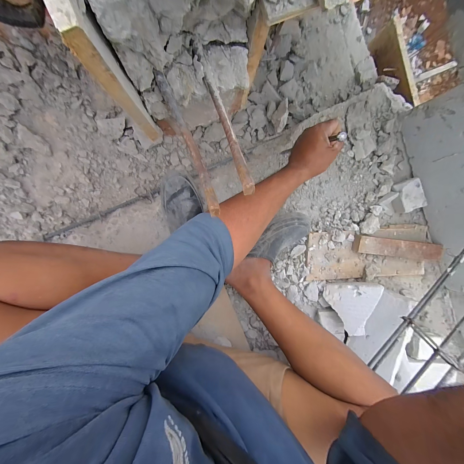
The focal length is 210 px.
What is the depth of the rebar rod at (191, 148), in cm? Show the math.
Edges: (158, 71), (218, 215)
Actual size ≈ 15.7 cm
Size in pixels = √((218 − 158)² + (215 − 71)²) = 156 px
Distance = focal length × actual size ÷ size in pixels = 210 × 15.7 ÷ 156 = 21.1 cm
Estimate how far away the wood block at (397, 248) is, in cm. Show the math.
Edges: (353, 243), (441, 253)
Actual size ≈ 27.3 cm
Size in pixels = √((441 − 353)² + (253 − 243)²) = 89 px
Distance = focal length × actual size ÷ size in pixels = 210 × 27.3 ÷ 89 = 64.4 cm
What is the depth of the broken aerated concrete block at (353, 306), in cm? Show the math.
Edges: (322, 294), (382, 293)
Actual size ≈ 17.5 cm
Size in pixels = √((382 − 322)² + (294 − 293)²) = 60 px
Distance = focal length × actual size ÷ size in pixels = 210 × 17.5 ÷ 60 = 61.2 cm
